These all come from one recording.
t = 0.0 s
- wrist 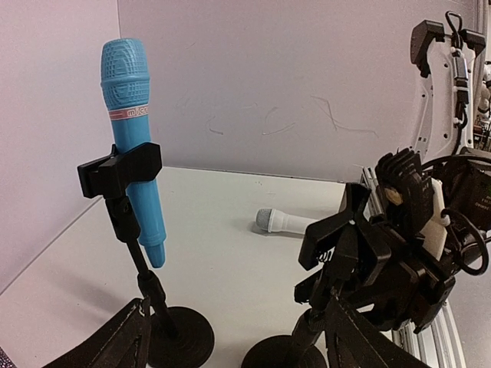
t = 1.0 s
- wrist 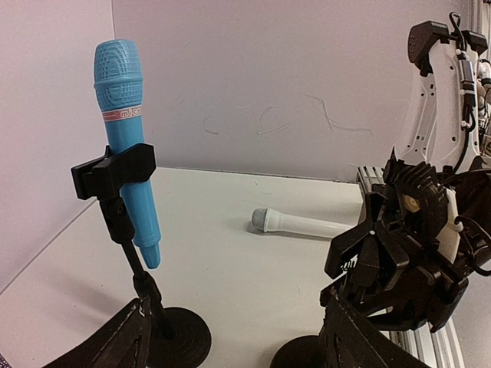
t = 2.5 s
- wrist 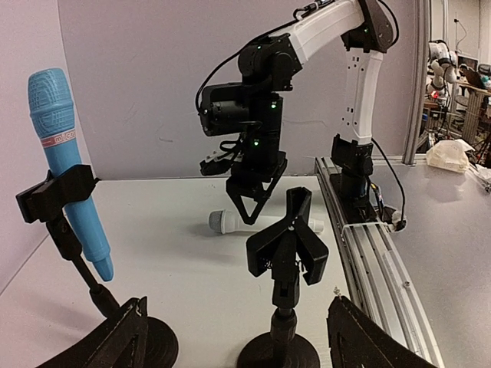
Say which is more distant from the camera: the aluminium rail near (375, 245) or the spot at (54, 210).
aluminium rail near (375, 245)
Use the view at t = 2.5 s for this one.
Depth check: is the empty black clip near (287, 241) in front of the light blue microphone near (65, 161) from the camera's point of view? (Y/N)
Y
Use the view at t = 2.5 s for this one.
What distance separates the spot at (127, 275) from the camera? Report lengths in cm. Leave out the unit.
44.7
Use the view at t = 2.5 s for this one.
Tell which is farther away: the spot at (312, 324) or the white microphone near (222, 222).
white microphone near (222, 222)
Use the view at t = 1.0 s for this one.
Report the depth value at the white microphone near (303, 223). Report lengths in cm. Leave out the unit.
50.2
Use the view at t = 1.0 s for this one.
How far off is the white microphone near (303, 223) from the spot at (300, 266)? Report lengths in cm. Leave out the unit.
9.1
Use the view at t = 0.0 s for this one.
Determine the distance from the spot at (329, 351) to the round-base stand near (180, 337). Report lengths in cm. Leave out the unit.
29.9
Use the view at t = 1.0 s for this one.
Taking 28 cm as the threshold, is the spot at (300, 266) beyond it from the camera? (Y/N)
Y
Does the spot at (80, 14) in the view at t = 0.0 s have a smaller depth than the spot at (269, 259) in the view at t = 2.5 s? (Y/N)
N
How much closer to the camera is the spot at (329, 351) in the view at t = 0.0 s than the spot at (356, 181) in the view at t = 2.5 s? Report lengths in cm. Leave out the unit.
46.0
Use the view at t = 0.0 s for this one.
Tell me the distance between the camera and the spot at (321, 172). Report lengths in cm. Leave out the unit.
75.2
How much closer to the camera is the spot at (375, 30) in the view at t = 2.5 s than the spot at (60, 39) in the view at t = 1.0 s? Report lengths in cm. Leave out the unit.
13.2
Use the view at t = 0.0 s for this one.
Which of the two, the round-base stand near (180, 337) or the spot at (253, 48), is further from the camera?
spot at (253, 48)
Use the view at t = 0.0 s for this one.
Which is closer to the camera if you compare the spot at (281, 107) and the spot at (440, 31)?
spot at (440, 31)
